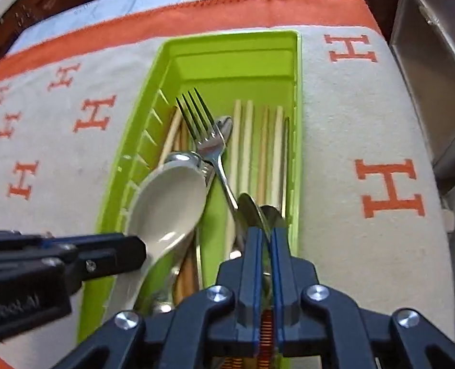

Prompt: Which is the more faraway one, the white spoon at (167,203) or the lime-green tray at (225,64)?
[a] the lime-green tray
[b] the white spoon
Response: [a]

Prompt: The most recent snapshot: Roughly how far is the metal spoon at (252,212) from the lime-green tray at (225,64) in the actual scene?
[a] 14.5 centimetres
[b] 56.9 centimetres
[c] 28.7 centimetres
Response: [a]

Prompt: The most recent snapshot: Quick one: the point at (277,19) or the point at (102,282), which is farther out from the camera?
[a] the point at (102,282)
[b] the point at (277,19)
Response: [b]

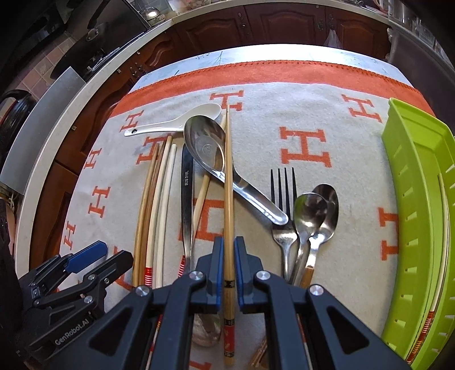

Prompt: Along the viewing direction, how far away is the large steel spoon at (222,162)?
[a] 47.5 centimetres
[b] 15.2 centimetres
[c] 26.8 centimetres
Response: [b]

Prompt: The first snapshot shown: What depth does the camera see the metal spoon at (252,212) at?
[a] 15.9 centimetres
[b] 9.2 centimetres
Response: [a]

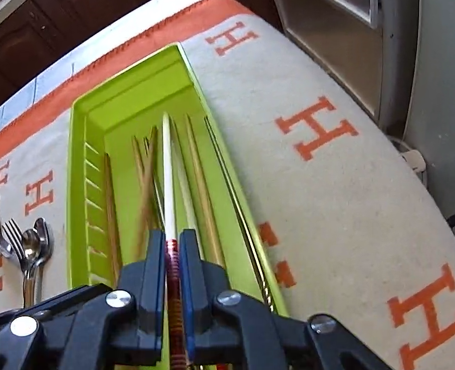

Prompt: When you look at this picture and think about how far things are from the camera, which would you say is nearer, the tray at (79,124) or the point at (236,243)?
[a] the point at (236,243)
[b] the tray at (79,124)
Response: [a]

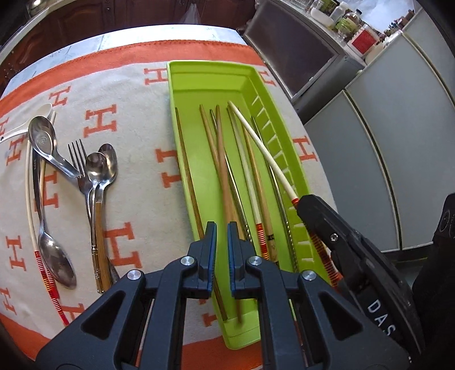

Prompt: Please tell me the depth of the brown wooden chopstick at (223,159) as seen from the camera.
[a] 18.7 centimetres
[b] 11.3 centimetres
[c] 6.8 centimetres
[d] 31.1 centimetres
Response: [a]

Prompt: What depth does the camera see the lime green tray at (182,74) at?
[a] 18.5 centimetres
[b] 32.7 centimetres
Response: [a]

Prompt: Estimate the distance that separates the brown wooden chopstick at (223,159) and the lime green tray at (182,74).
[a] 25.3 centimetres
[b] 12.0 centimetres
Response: [b]

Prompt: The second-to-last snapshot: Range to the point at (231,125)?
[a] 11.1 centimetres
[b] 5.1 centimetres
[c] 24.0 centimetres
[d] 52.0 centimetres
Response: [c]

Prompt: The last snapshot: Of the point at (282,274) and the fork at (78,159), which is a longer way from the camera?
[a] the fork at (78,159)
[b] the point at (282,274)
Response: [a]

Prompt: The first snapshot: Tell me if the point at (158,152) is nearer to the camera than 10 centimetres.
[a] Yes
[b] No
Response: [b]

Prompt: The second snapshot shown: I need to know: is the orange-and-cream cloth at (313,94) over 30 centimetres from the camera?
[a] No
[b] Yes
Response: [a]

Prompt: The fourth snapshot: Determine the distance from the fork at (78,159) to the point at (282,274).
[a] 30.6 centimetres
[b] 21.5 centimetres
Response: [b]

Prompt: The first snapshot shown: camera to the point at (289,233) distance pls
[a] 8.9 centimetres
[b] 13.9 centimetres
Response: [b]

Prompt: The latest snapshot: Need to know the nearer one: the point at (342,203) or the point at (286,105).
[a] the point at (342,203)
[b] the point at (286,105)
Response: [b]

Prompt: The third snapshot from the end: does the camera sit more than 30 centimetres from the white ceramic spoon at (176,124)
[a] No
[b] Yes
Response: [a]

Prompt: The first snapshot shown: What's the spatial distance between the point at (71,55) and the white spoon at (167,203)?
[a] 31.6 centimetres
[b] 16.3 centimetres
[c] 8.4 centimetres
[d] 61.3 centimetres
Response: [a]

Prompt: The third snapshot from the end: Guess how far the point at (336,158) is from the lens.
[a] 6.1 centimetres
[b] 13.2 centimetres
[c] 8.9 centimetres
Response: [b]

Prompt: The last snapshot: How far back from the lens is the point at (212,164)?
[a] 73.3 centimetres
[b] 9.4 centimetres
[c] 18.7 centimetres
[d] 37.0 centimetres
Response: [c]

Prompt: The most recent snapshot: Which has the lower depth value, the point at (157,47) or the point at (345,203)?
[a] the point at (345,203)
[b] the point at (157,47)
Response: [b]

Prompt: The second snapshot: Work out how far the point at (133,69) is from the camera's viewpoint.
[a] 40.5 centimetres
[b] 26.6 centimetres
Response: [a]

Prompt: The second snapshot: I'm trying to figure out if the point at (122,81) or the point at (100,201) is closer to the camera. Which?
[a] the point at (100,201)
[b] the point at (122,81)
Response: [a]

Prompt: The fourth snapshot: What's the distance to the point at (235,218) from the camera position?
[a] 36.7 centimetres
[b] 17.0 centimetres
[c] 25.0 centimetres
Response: [b]

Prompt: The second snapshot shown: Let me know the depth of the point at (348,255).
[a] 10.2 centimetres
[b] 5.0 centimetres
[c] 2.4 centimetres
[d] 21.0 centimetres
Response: [a]

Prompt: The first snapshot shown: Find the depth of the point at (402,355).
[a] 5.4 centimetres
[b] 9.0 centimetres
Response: [a]

